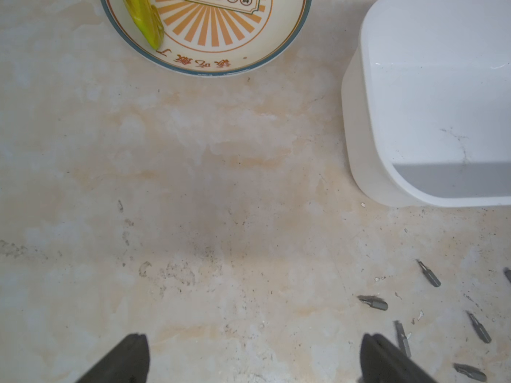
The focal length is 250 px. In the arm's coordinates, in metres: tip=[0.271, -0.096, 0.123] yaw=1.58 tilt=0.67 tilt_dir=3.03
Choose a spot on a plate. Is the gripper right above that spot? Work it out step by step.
Plate: pixel (232, 15)
Spot straight below the gripper: (230, 289)
Error right in the picture ~ -0.001 m
Error up in the picture ~ 0.245 m
Picture right, in the arm's axes = (cos(yaw), sin(yaw)) = (cos(1.58), sin(1.58)) = (-0.009, 1.000)
Picture up, in the arm's axes = (-sin(yaw), cos(yaw)) = (-1.000, -0.009)
Move = error right * picture right + error up * picture up = -0.001 * (-0.009, 1.000) + 0.245 * (-1.000, -0.009) = (-0.245, -0.003) m
New position = tip + move = (0.271, -0.096) + (-0.245, -0.003) = (0.026, -0.099) m
Distance to move = sqrt((-0.245)**2 + (-0.003)**2) = 0.245 m
Lined up (within 0.02 m)? 0.245 >= 0.02, so no
